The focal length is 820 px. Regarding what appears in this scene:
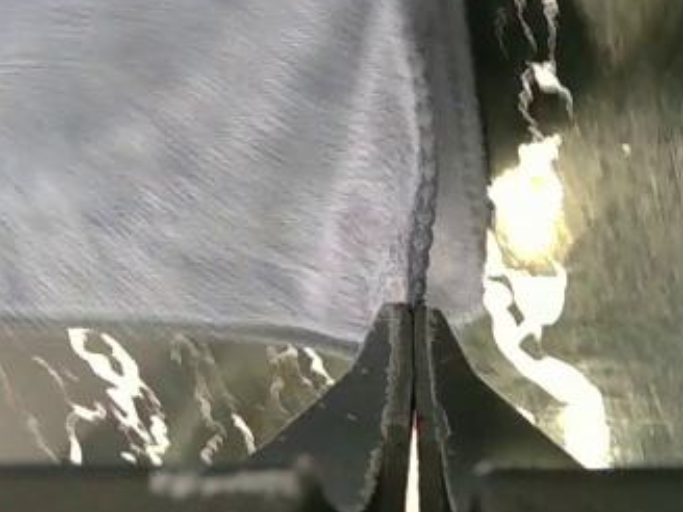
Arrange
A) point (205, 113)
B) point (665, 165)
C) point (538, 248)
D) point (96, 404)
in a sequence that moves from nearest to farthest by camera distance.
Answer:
point (665, 165) < point (538, 248) < point (205, 113) < point (96, 404)

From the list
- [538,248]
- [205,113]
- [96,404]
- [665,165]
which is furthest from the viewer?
[96,404]

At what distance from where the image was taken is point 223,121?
0.221 meters

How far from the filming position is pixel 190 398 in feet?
0.981

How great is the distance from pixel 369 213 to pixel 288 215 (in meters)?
0.027

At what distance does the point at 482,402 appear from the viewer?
0.319 ft

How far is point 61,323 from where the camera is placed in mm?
303

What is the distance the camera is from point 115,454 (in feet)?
1.128

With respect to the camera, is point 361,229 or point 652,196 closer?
point 652,196

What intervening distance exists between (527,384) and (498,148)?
0.071 m

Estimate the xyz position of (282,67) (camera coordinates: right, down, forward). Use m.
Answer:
(-0.014, -0.047, 0.203)

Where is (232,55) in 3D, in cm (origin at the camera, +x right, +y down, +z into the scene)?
(-2.7, -5.1, 20.9)

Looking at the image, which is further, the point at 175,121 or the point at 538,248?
the point at 175,121

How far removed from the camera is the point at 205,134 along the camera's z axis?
22.7cm

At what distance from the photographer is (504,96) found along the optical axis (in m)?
0.182

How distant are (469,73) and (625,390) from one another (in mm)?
93

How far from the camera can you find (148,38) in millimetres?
217

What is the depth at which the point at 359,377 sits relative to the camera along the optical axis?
108mm

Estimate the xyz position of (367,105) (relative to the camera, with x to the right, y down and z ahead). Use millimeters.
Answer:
(7, -37, 198)

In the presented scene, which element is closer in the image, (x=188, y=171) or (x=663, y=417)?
(x=663, y=417)

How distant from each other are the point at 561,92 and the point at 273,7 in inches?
2.82

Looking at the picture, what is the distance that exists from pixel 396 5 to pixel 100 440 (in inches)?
9.24
